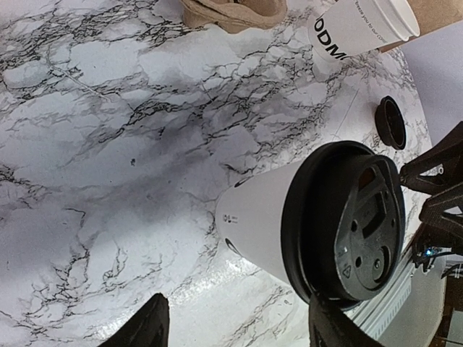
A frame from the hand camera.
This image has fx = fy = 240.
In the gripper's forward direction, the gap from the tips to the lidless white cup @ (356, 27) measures 7.9 inches.
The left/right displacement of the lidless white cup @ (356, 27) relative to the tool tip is 5.2 inches to the right.
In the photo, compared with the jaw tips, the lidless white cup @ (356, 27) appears higher.
